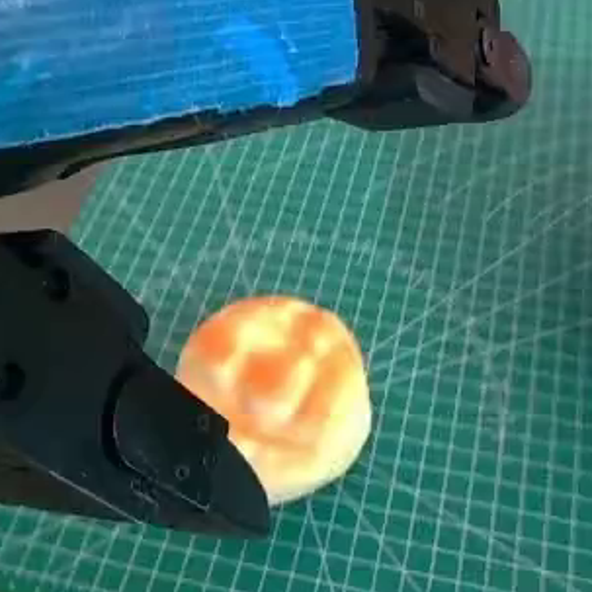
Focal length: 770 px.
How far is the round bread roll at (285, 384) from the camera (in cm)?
28.5
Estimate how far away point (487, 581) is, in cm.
26.9
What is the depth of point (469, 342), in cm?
32.4
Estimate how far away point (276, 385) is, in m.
0.27
